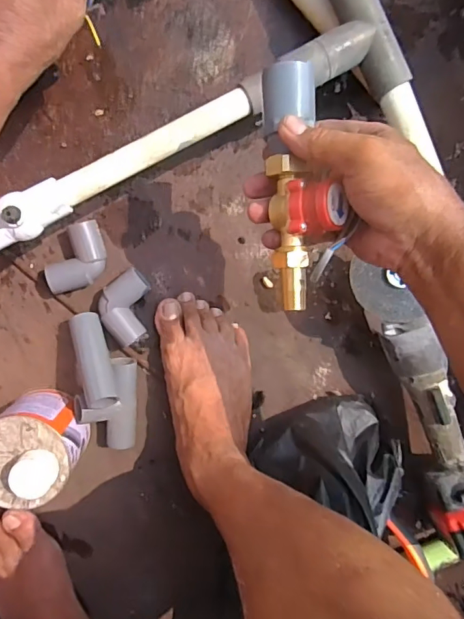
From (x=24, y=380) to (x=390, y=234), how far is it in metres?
0.447

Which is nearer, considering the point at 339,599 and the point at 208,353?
the point at 339,599

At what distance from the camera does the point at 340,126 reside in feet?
1.147

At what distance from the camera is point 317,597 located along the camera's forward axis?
269mm

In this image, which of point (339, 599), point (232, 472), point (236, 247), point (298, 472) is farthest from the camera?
point (236, 247)

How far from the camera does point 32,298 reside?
0.545m

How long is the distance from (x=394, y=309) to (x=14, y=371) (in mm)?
434

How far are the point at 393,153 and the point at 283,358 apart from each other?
322 mm

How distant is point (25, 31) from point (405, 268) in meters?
0.320

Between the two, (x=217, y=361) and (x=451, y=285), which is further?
(x=217, y=361)

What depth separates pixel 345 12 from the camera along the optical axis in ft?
1.504

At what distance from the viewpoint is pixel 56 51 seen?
0.367 metres

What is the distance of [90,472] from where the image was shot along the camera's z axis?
0.576m

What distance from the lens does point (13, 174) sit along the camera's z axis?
52.3 cm

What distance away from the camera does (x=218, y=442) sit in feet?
1.607

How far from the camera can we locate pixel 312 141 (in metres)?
0.319

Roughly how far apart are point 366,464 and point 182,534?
9.75 inches

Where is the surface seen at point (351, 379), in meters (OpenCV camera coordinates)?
(0.148, 0.087, 0.584)

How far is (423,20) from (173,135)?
32.8cm

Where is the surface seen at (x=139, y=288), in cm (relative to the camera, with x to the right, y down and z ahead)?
(-10.2, -2.3, 52.5)

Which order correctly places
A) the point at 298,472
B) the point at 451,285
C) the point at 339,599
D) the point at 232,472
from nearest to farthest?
the point at 339,599
the point at 451,285
the point at 232,472
the point at 298,472

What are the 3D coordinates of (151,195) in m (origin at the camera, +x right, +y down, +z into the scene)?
(-0.091, -0.128, 0.534)

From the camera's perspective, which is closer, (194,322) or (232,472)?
(232,472)
